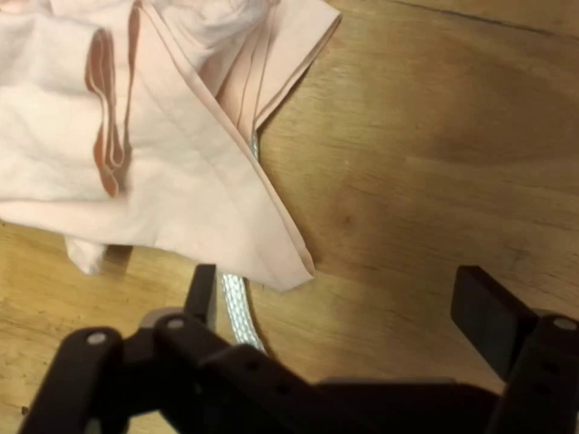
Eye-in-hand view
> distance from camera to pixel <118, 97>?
19.6 centimetres
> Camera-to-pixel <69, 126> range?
19.2 centimetres
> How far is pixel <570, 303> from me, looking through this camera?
25.1 centimetres
